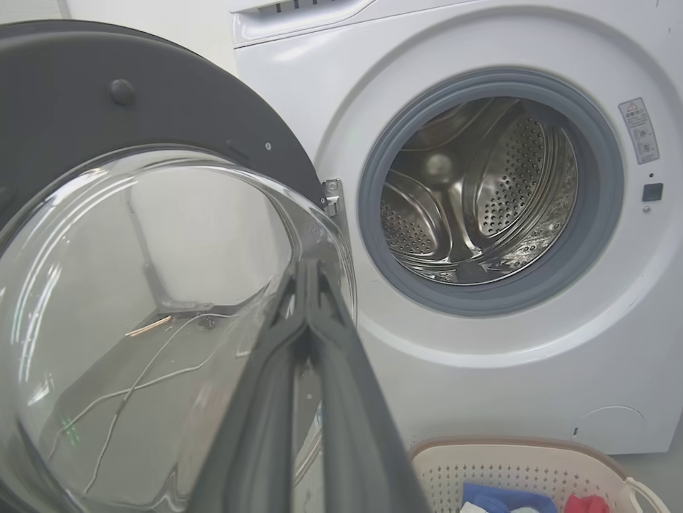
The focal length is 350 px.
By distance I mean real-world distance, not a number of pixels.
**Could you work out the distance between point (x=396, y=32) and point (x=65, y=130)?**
356 millimeters.

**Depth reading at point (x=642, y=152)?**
428 millimeters.

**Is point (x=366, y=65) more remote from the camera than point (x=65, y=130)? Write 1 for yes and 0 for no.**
1

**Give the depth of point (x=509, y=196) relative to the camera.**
822 millimeters.

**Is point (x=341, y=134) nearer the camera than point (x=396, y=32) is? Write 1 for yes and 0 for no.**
0

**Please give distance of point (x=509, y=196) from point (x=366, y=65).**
552 millimeters.

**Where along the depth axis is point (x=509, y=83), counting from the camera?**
414 millimeters.

